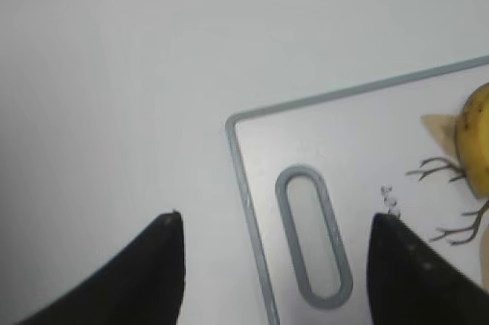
How far does the banana at (486, 134) sit to either side of the jaws? Right 6.2 inches
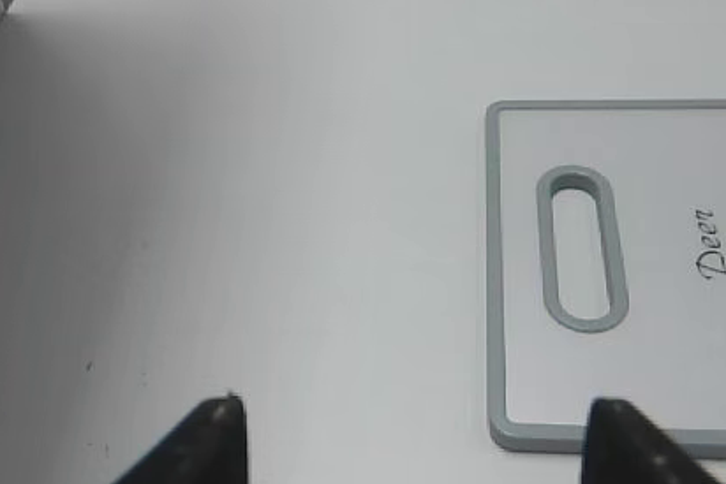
How far does the board at (496, 280) sit to either side of the jaws? Right 1.9 inches
